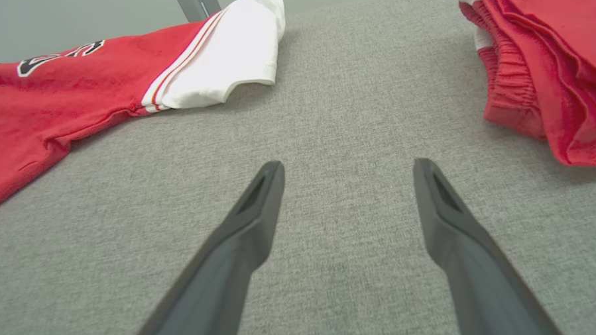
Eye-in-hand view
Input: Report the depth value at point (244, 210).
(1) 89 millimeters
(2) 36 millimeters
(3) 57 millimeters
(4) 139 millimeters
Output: (1)
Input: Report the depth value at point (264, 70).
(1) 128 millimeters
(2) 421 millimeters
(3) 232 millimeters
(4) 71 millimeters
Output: (3)
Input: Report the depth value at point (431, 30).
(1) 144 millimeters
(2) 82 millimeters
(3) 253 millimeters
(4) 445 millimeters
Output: (3)
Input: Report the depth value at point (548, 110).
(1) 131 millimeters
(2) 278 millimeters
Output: (1)
